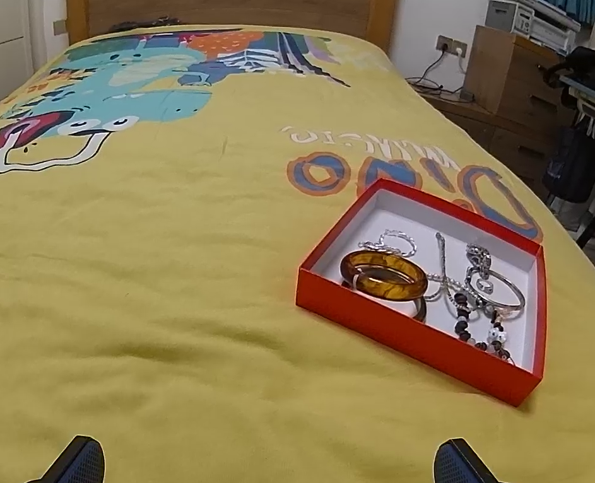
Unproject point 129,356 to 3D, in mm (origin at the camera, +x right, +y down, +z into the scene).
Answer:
(-118, 77, 246)

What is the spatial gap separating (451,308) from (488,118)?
5.222 ft

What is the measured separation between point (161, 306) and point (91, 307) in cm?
6.1

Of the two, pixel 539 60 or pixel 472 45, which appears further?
pixel 472 45

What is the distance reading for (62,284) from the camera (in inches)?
11.77

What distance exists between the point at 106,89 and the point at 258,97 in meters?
0.42

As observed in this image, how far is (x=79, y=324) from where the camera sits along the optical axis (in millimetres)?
264

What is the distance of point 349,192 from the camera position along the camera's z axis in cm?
47.0

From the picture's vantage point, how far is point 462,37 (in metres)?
1.71

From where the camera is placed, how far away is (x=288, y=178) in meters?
0.47

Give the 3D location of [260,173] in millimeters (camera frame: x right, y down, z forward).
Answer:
(-45, -85, 477)

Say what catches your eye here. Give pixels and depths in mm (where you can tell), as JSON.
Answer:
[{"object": "amber bangle", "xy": [383, 274]}, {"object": "silver bangle", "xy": [510, 292]}, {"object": "yellow bedspread", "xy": [164, 289], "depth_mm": 303}, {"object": "red box", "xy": [410, 347], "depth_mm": 271}, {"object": "dark bead bracelet", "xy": [480, 332]}]

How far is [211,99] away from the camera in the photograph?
0.77 metres

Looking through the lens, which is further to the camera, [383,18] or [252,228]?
[383,18]

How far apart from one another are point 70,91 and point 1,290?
843mm

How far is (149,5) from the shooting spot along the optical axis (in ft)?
4.99

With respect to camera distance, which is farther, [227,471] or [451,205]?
[451,205]

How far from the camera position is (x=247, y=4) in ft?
5.15
